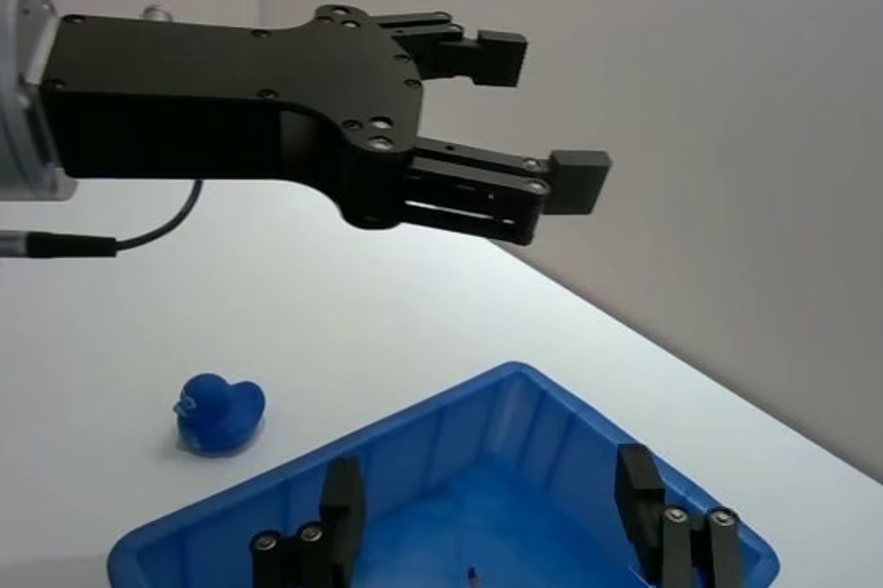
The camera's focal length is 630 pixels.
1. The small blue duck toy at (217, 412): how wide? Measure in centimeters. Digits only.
4.8
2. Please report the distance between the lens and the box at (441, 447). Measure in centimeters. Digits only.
35.1
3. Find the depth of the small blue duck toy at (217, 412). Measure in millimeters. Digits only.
368
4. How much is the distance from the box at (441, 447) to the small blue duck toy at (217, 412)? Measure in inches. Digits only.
5.3
